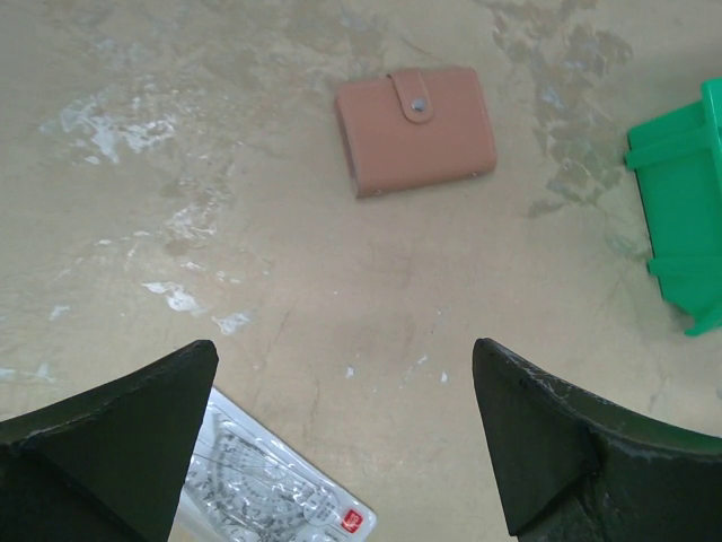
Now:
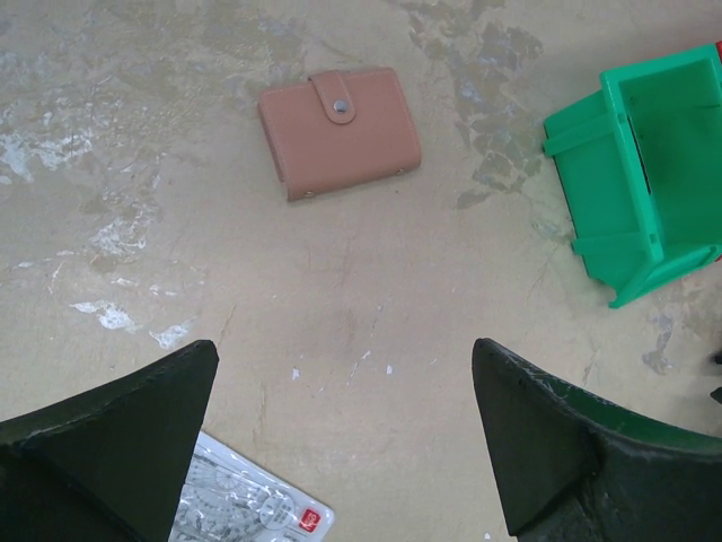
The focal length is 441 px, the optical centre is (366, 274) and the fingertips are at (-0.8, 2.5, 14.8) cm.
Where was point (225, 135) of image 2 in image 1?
[301, 127]
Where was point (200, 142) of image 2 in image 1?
[275, 134]
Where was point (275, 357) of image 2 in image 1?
[331, 353]
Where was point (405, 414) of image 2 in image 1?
[456, 425]
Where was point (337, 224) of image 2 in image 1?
[404, 224]
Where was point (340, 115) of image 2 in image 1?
[416, 114]
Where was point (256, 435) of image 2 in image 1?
[306, 429]
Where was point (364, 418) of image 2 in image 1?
[415, 424]
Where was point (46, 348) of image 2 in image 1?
[118, 323]
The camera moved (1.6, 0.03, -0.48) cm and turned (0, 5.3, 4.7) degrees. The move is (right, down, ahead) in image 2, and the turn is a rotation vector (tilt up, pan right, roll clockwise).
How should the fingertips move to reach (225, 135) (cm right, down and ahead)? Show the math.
Match in image 1: (301, 127)
Lens distortion: small
Corrected for the turn = (301, 127) rotated by (0, -5.3, -4.7) degrees = (246, 132)
Disparity in x = 246 - 225 = 21 px
Pixels from centre = 246 - 366 = -120 px
Depth = (focal length * move right - pixels from centre * move ahead) / disparity = (441 * 1.6 - (-120) * (-0.48)) / 21 = (705.6 - 57.6) / 21 = 648 / 21 = 30.9 cm
Right of the camera ~ -10.0 cm
Down from the camera ~ -9.9 cm
From the fingertips = (right, down, depth) - fingertips = (-10.0, -9.9, 30.9) - (-0.8, 2.5, 14.8) = (-9.2, -12.4, 16.1) cm
Between the fingers? no
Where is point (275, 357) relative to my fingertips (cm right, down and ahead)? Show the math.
Match in image 1: (331, 353)
Lens distortion: small
Corrected for the turn = (331, 353) rotated by (0, -5.3, -4.7) degrees = (296, 358)
Disparity in x = 296 - 275 = 21 px
Pixels from centre = 296 - 366 = -70 px
Depth = (focal length * move right - pixels from centre * move ahead) / disparity = (441 * 1.6 - (-70) * (-0.48)) / 21 = (705.6 - 33.6) / 21 = 672 / 21 = 32.0 cm
Right of the camera = (x - centre x) * depth / focal length = (275 - 366) * 32.0 / 441 = -6.6 cm
Down from the camera = (y - centre y) * depth / focal length = (357 - 274) * 32.0 / 441 = 6.0 cm
From the fingertips = (right, down, depth) - fingertips = (-6.6, 6.0, 32.0) - (-0.8, 2.5, 14.8) = (-5.8, 3.5, 17.2) cm
Between the fingers? no
